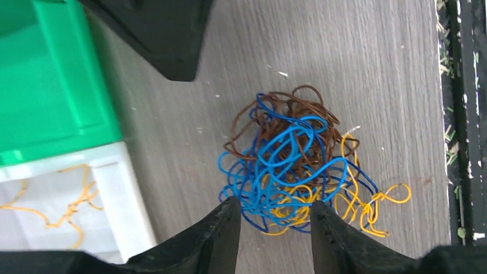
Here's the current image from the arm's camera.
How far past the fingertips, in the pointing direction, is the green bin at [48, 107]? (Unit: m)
0.136
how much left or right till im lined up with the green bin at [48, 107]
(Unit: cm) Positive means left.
20.9
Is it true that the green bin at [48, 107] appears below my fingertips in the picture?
no
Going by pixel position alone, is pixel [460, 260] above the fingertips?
no
